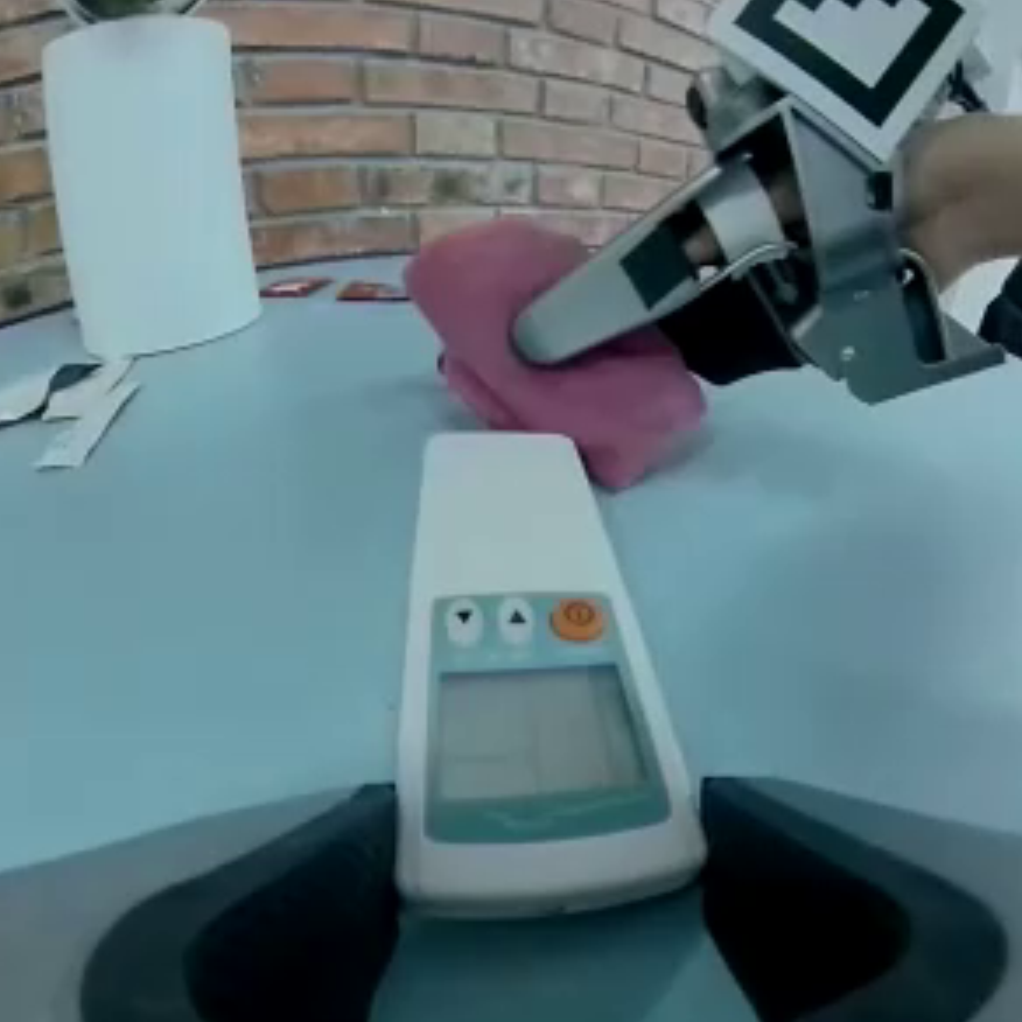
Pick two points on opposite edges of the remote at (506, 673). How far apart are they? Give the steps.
Actual size ≈ 5.4 cm
Edge pixels: (404, 673), (652, 673)
Size in pixels = 652 − 404 = 248 px
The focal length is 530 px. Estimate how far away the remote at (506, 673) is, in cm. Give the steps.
Depth = focal length × actual size ÷ size in pixels = 530 × 5.4 ÷ 248 = 11.5 cm
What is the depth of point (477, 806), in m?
0.089
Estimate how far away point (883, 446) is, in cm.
25.4
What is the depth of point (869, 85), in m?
0.106
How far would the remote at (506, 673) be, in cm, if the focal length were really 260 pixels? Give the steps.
Depth = focal length × actual size ÷ size in pixels = 260 × 5.4 ÷ 248 = 5.7 cm
